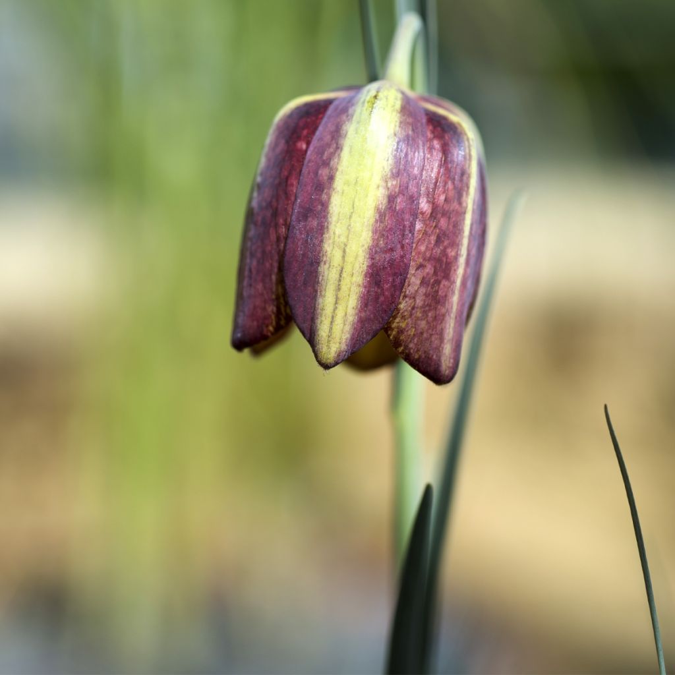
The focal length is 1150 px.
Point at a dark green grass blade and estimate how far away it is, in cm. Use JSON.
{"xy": [459, 427], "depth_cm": 11.9}
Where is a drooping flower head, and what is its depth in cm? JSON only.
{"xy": [366, 230], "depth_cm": 9.3}
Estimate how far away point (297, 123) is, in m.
0.101
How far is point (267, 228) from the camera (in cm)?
10.0
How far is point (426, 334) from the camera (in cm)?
9.6
